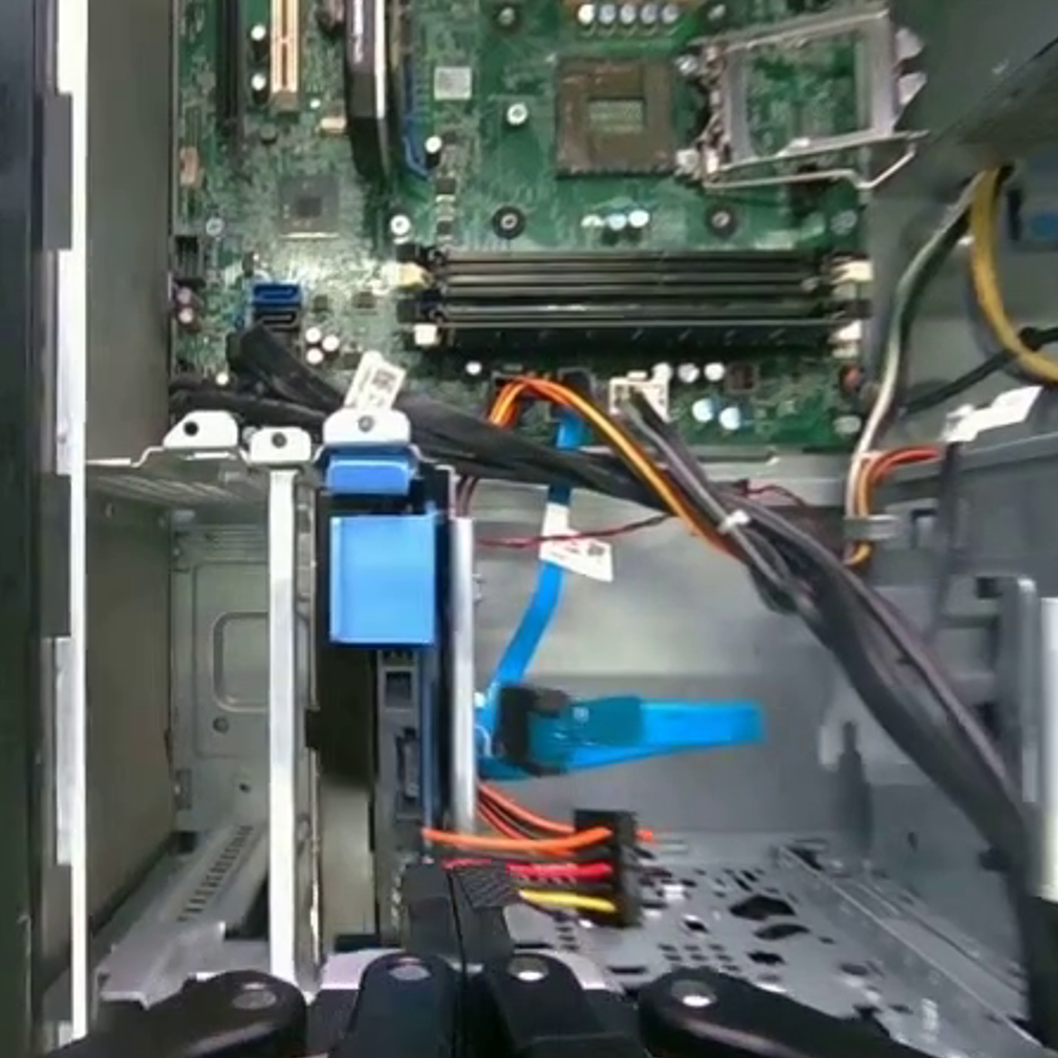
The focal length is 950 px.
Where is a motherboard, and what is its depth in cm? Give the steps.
Location: (447, 167)
Edge pixels: (176, 208), (862, 208)
Apparent span = 862 − 176 = 686 px
True span ≈ 24.4 cm
Distance from the camera = focal length × true span ÷ apparent span = 950 × 24.4 ÷ 686 = 33.8 cm
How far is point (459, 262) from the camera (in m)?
0.326
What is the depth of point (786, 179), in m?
0.321
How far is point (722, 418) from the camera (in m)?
0.323
